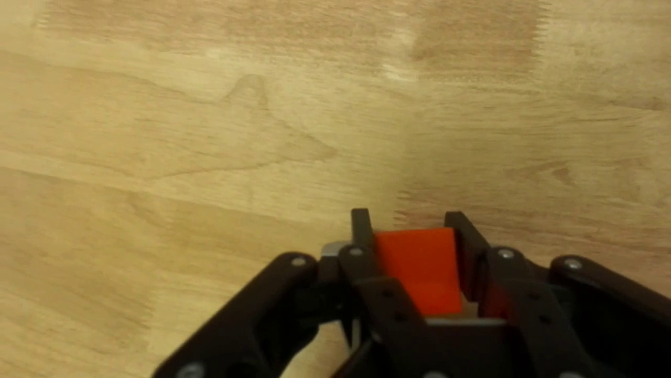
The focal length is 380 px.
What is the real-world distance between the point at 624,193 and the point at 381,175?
4.15 inches

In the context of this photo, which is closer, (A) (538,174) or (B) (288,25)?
(A) (538,174)

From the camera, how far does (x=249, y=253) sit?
0.623 ft

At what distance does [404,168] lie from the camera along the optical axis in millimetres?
183

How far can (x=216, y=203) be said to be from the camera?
19.5cm

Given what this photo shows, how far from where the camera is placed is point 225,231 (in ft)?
0.633

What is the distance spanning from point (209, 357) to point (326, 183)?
11.5cm

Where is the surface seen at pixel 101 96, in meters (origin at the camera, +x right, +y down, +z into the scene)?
(-0.130, -0.052, 0.213)

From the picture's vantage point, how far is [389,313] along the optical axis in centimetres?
9.0

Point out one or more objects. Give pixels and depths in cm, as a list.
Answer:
- red block (422,262): 14.7 cm

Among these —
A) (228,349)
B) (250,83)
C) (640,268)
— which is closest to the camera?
(228,349)

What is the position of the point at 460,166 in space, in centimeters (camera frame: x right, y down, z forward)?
(5.8, -1.1, 17.9)

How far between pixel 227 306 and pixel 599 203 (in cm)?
16.1

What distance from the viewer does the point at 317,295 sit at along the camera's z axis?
0.382 ft

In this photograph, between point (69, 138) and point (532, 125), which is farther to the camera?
point (69, 138)

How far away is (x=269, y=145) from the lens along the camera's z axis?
0.195 metres

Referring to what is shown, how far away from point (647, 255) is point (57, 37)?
32.0 centimetres

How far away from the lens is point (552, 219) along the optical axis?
0.170m
